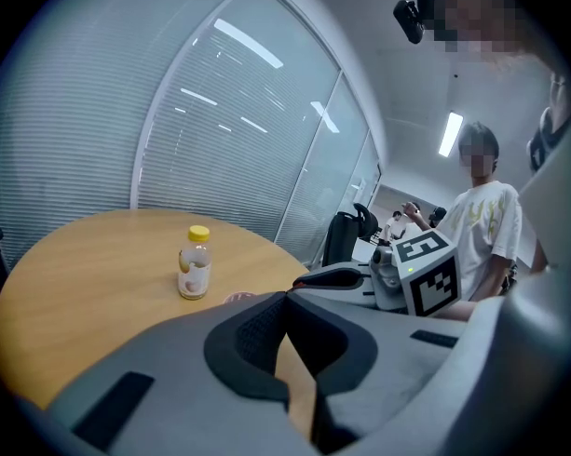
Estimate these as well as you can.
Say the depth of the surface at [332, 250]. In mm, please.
641 mm
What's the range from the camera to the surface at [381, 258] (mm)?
150 mm
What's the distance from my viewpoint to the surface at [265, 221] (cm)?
120.2 cm
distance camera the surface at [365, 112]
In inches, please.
57.3 in
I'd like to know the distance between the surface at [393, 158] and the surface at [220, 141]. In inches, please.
169.4 in
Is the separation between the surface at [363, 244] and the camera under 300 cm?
Yep
